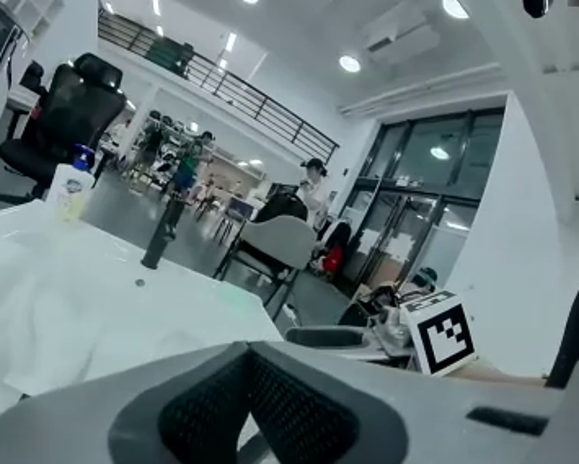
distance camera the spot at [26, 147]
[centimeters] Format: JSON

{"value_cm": 81.1}

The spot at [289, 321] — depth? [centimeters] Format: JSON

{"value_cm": 219.3}

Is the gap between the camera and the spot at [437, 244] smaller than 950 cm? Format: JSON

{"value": true}

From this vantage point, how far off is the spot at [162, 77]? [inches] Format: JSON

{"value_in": 189.1}

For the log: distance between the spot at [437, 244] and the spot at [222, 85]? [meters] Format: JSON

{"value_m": 5.927}

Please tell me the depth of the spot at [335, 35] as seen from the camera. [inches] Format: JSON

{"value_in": 194.2}

